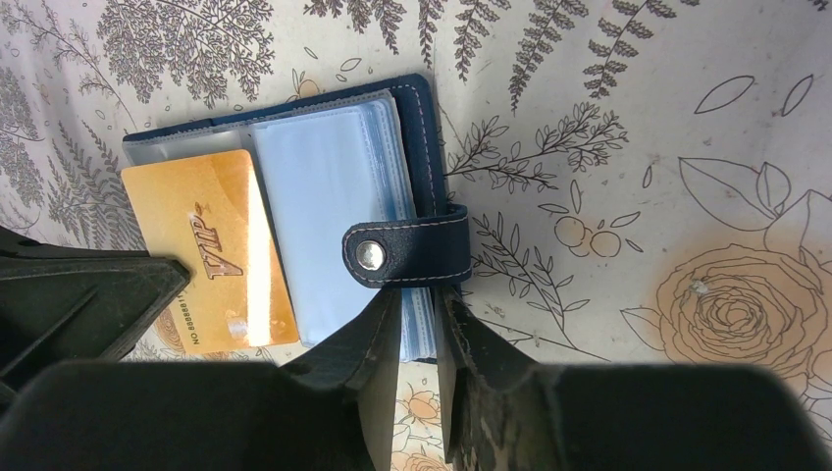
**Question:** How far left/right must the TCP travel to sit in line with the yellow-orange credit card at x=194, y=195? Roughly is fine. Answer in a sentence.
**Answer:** The TCP must translate sideways to align with the yellow-orange credit card at x=194, y=195, by 9 centimeters left.

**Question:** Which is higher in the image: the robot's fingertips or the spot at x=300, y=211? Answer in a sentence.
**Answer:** The spot at x=300, y=211 is higher in the image.

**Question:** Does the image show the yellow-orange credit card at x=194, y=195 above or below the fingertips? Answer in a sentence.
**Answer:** In the image, the yellow-orange credit card at x=194, y=195 is above the fingertips.

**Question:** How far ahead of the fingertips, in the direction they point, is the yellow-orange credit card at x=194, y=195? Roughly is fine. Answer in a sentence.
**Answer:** Counting only the direction the gripper points, the yellow-orange credit card at x=194, y=195 is ahead of the jaw tips by 4 centimeters.

